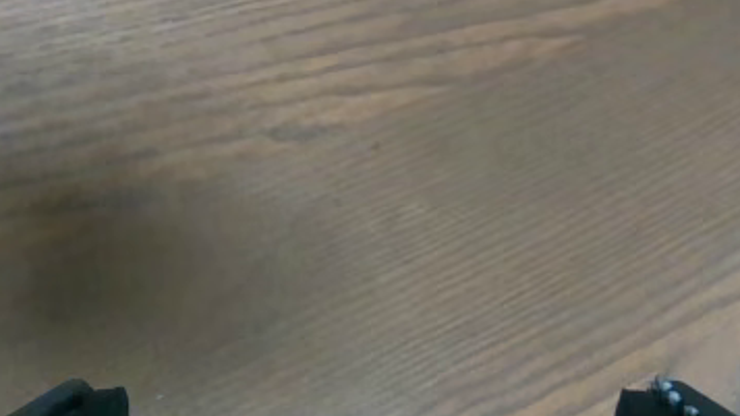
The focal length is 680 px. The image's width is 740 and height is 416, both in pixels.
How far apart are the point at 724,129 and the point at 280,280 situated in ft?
0.932

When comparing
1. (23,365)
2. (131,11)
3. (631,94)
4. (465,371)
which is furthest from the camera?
(631,94)

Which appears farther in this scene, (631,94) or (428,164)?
(631,94)

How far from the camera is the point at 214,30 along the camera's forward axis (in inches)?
13.77

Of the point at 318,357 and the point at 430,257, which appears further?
the point at 430,257

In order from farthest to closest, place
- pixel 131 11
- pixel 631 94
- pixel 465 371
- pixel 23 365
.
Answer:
pixel 631 94, pixel 131 11, pixel 465 371, pixel 23 365

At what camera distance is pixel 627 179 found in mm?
369

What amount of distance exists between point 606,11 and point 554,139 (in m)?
0.113

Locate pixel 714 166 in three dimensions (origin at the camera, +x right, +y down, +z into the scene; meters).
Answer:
(0.200, -0.024, 0.387)

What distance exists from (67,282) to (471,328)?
0.177m

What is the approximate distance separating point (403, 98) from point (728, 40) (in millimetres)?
238

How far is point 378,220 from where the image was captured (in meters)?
0.325

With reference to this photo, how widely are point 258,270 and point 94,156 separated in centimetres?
9.2

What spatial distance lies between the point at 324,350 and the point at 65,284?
111mm

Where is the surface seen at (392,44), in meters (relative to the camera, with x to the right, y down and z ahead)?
(0.013, -0.091, 0.372)

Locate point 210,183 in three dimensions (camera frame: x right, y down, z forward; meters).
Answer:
(-0.074, -0.012, 0.314)

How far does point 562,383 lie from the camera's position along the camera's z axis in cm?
31.2

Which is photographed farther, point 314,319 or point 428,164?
point 428,164

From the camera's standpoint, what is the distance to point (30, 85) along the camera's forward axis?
1.030 feet

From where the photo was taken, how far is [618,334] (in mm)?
328

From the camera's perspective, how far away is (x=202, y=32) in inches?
13.68

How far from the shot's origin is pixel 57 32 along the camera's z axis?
0.329 meters

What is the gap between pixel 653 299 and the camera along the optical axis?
0.341m
